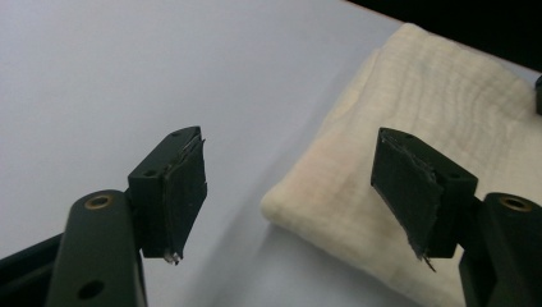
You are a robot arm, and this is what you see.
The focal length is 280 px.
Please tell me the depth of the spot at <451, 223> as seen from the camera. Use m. I'd estimate 0.073 m.
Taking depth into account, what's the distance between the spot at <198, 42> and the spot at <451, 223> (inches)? Close to 8.3 in.
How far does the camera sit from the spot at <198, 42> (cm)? 22.1 cm or so.
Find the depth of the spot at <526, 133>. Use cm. Somewhere near 16.0 cm.
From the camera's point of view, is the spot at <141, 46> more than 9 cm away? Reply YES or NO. YES
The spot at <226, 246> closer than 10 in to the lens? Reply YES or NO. YES
